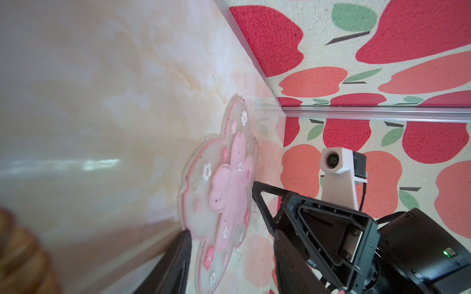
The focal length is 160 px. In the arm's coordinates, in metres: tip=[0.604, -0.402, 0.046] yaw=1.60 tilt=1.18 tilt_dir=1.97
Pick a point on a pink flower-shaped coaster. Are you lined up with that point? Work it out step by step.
Pink flower-shaped coaster: pixel (215, 196)
Where the gripper would land, going straight down: (193, 227)
Error right in the picture: about 0.027 m
Error up in the picture: about 0.008 m
Picture right, in the arm's axes = (cos(yaw), sin(yaw)) = (cos(1.60), sin(1.60)) = (-0.029, 1.000)
Picture up, in the arm's axes = (-sin(yaw), cos(yaw)) = (-1.000, -0.029)
Move = error right * picture right + error up * picture up = 0.027 * (-0.029, 1.000) + 0.008 * (-1.000, -0.029) = (-0.009, 0.027) m
New position = tip + move = (0.604, -0.402) + (-0.009, 0.027) = (0.595, -0.375) m
Distance to move = sqrt((-0.009)^2 + 0.027^2) = 0.028 m
Lined up (within 0.02 m)? 0.028 >= 0.02, so no
